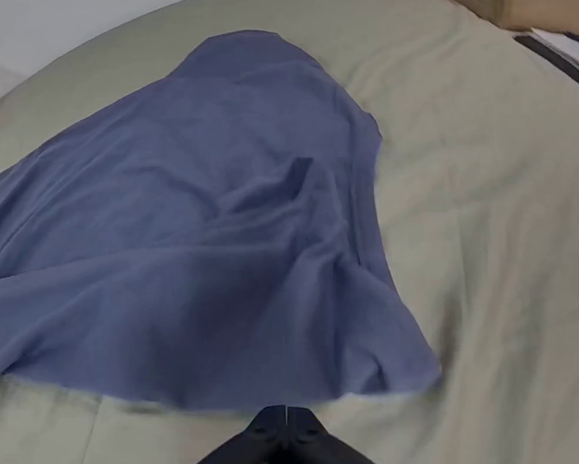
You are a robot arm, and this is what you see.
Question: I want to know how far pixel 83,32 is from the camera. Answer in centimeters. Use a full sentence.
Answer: Pixel 83,32 has a depth from the camera of 84.1 centimeters.

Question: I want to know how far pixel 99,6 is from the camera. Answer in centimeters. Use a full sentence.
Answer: Pixel 99,6 has a depth from the camera of 79.1 centimeters.

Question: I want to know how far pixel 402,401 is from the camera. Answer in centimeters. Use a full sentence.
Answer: Pixel 402,401 has a depth from the camera of 15.4 centimeters.

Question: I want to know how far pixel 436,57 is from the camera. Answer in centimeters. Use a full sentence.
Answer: Pixel 436,57 has a depth from the camera of 35.1 centimeters.

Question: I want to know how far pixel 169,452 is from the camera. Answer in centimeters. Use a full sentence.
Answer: Pixel 169,452 has a depth from the camera of 15.5 centimeters.

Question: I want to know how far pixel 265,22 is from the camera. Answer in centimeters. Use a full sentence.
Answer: Pixel 265,22 has a depth from the camera of 50.2 centimeters.

